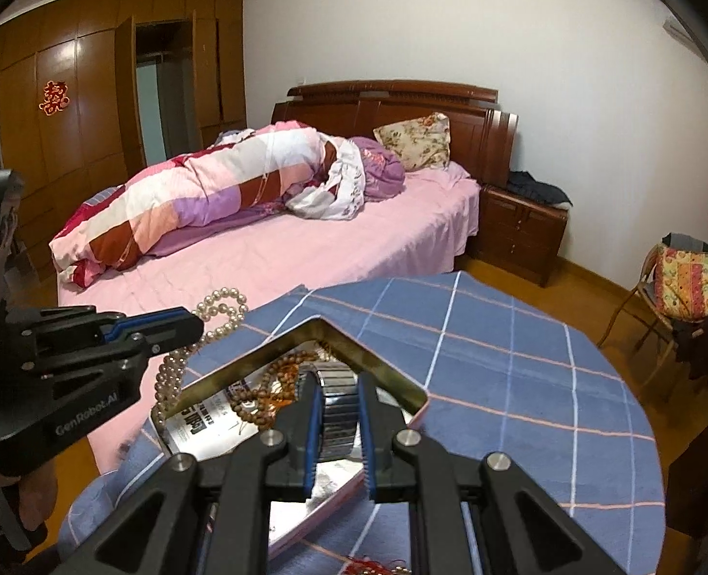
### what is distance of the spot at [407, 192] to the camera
4.3 ft

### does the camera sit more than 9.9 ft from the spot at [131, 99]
no

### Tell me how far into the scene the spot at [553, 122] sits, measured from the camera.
4.3 ft

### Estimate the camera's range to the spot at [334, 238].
2.9 ft

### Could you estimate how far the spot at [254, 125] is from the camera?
9.0 ft

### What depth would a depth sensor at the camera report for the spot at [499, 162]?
4.8 ft

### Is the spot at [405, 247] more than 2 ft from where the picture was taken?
yes

